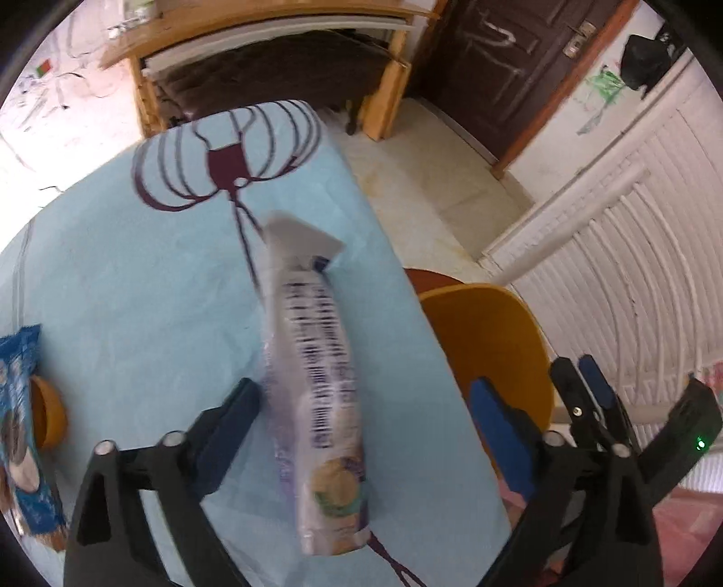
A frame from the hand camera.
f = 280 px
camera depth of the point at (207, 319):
0.121 m
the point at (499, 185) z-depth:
1.341 m
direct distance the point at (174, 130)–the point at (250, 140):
0.075 m
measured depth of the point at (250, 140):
0.159 m
